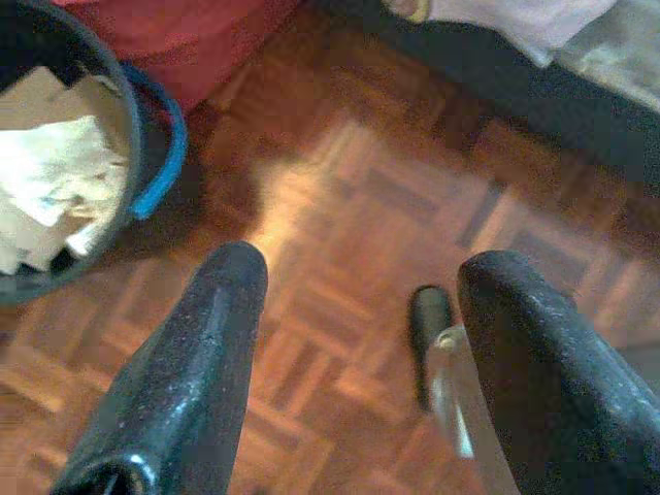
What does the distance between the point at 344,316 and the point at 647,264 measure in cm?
48.9

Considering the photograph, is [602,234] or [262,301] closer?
[262,301]

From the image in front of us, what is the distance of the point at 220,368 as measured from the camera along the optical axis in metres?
0.063

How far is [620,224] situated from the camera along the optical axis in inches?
25.63

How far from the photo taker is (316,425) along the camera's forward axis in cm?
65.9

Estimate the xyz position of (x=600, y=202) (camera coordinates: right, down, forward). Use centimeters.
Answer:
(43.5, -7.4, 65.3)

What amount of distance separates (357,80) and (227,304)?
64.8cm

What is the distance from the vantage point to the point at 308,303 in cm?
65.8

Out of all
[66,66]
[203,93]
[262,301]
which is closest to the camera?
[262,301]

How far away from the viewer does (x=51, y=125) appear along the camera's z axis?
440 mm

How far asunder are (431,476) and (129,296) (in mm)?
562

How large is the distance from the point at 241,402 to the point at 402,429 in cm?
64.5

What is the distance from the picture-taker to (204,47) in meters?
0.539

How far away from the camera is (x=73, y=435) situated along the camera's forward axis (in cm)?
66.5

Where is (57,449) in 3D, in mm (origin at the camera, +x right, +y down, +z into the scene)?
(-435, 322, 664)

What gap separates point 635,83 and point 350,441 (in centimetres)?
60.0

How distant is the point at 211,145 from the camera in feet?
2.155

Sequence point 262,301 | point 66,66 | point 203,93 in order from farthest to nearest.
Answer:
point 203,93, point 66,66, point 262,301

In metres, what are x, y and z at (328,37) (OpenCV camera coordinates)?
(-0.001, -0.333, 0.650)

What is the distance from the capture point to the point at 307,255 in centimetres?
65.8

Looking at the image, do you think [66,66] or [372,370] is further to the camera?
[372,370]

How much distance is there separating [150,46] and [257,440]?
57.6cm

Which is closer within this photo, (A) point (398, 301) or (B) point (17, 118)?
(B) point (17, 118)
